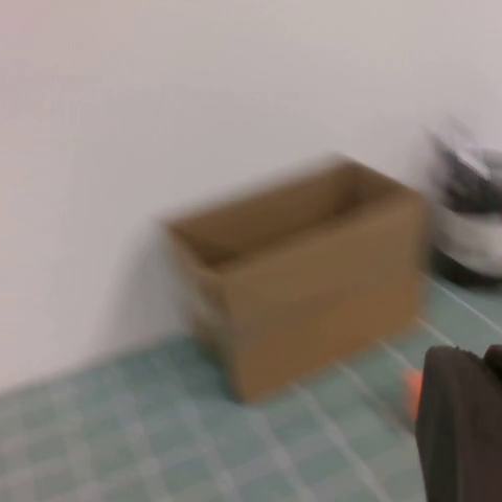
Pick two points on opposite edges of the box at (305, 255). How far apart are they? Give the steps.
Actual span ≈ 16.7 cm
Opposite edges: (278, 186), (345, 357)
Apparent span = sqrt((345 - 278)^2 + (357 - 186)^2) = 184 px
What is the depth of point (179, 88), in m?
0.526
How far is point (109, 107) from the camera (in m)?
0.515
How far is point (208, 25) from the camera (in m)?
0.508
